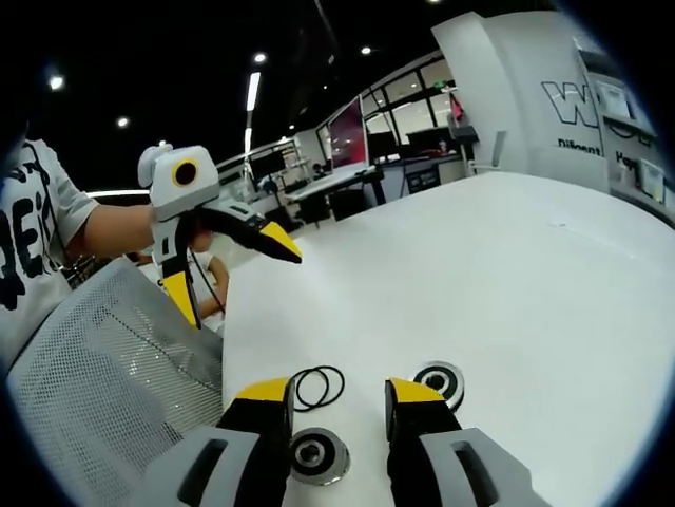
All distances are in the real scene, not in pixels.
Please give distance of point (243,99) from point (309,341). Approx. 374 centimetres.
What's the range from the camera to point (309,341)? Approx. 23 centimetres.
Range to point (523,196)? Approx. 43 centimetres.
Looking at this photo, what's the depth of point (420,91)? Approx. 247 centimetres.
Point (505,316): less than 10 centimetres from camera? No.
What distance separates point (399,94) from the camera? Approx. 283 centimetres.
